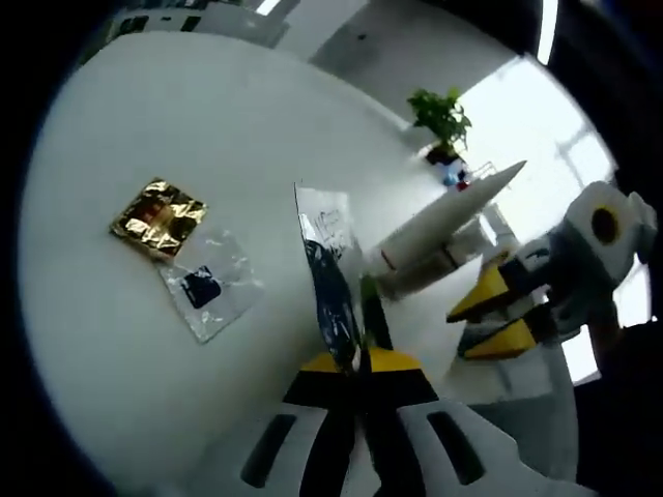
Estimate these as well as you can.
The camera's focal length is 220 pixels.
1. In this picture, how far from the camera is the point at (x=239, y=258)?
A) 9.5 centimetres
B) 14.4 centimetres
B)
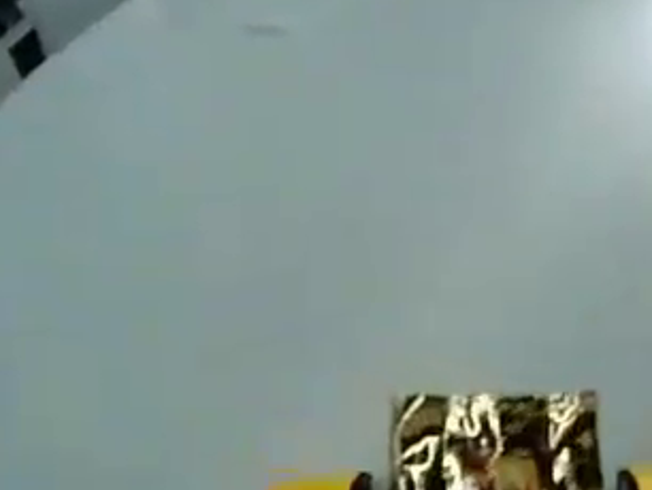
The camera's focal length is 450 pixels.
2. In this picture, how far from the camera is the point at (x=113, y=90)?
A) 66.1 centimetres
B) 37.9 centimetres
B)
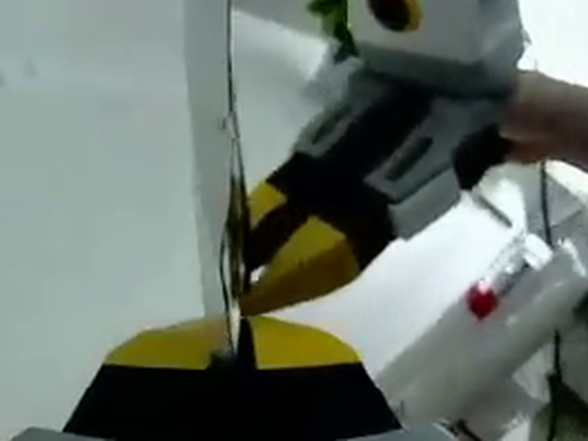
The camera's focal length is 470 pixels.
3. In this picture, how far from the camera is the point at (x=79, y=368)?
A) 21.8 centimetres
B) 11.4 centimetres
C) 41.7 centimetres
A)
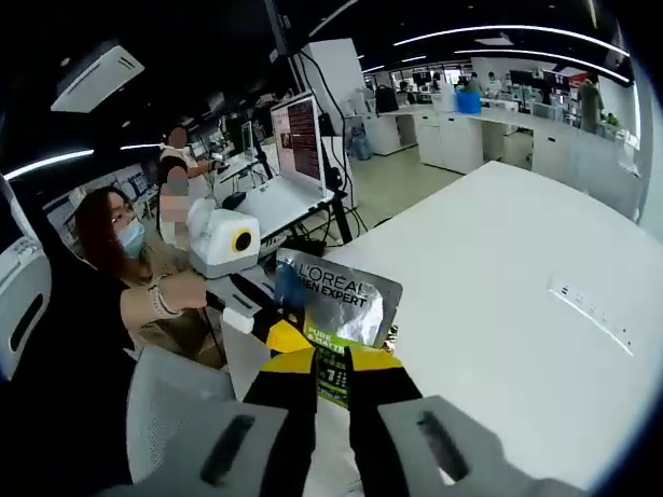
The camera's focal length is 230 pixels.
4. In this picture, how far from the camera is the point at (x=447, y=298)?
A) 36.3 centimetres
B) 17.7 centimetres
A)
